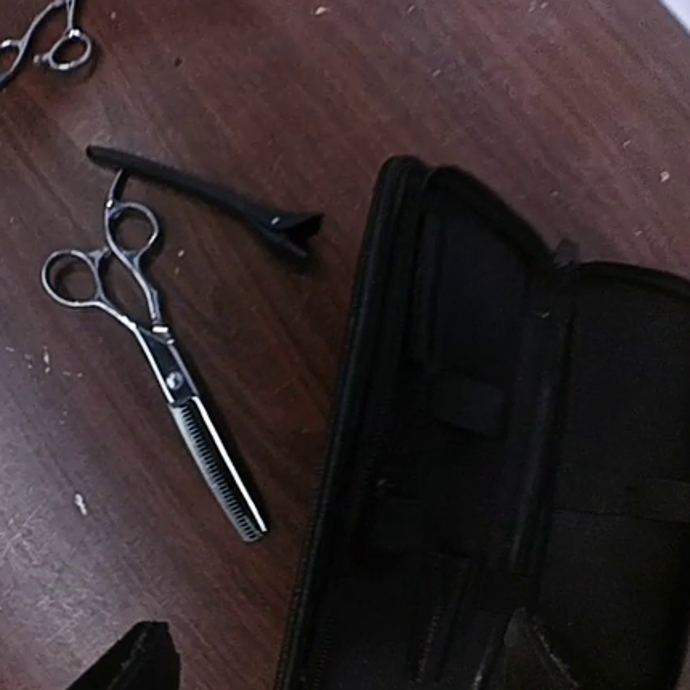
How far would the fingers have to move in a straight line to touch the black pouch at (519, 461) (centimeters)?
Approx. 14.6 cm
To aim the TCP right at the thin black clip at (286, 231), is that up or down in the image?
Up
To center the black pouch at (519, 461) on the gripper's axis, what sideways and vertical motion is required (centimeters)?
Right: 7.6 cm / down: 3.8 cm
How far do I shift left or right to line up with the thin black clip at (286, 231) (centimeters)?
Left: 2.1 cm
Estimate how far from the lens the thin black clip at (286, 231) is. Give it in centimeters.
Approx. 21.9 cm
